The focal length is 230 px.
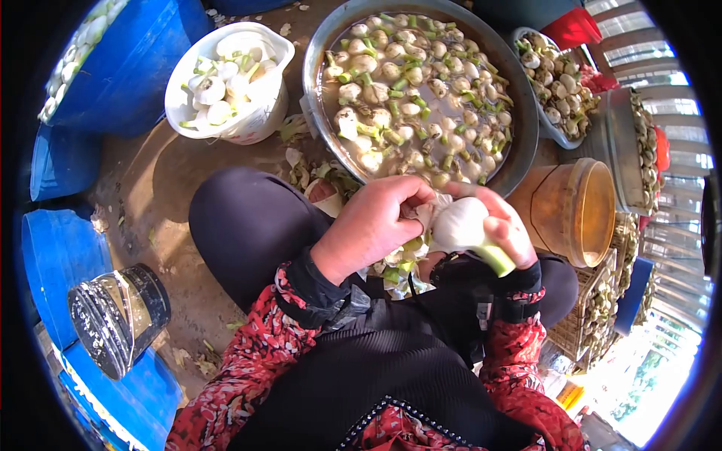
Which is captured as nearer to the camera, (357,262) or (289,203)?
(357,262)

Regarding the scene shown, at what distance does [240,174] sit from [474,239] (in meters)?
0.255

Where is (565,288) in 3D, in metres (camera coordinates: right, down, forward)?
(0.337, 0.104, 0.275)

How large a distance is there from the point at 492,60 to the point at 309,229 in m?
0.709

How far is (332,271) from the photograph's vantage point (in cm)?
21.0

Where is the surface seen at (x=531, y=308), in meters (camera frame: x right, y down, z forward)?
(0.227, 0.112, 0.247)

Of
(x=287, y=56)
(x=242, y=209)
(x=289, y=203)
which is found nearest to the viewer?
(x=242, y=209)

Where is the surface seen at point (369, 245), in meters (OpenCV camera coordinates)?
(0.001, 0.016, 0.209)

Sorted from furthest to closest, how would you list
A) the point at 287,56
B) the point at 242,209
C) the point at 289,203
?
the point at 287,56, the point at 289,203, the point at 242,209

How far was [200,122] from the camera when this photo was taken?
0.343m

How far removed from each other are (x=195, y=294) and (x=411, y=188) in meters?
0.774

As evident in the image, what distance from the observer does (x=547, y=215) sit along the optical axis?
479 mm

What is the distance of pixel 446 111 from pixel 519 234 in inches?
15.44

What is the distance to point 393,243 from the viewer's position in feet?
0.730

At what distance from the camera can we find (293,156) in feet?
1.865

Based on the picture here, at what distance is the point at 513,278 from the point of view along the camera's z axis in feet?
0.865

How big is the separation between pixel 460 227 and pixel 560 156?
93.7 cm

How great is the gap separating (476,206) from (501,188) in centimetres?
42.8

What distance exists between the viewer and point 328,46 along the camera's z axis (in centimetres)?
41.1

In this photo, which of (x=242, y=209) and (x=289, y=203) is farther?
(x=289, y=203)

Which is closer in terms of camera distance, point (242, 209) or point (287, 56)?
point (242, 209)

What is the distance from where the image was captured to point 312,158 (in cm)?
60.1

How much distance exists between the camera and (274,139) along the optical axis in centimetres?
57.3
